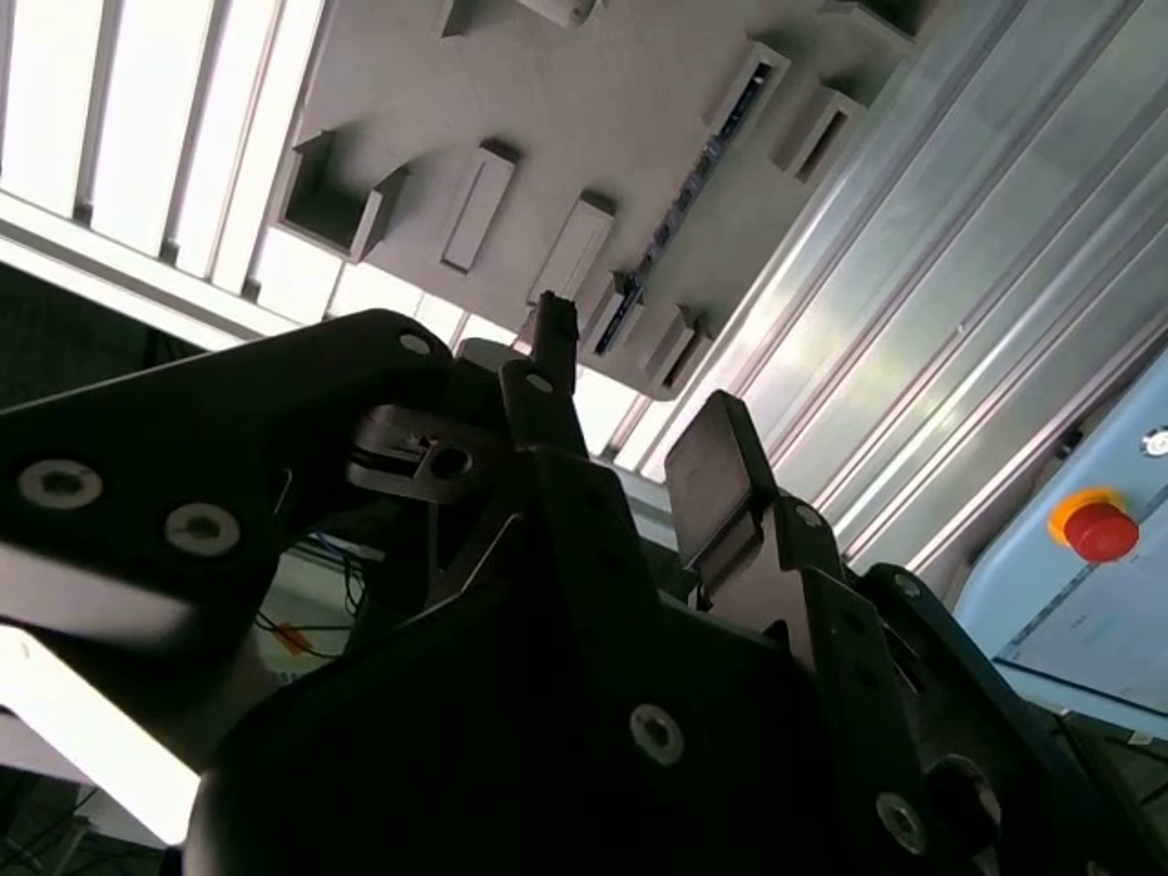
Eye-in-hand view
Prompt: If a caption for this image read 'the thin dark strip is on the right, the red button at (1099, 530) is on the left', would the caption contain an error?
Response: Yes

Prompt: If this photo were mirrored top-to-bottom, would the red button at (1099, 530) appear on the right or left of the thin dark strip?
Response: Right

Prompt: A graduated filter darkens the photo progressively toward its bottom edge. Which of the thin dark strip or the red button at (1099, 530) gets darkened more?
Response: The red button

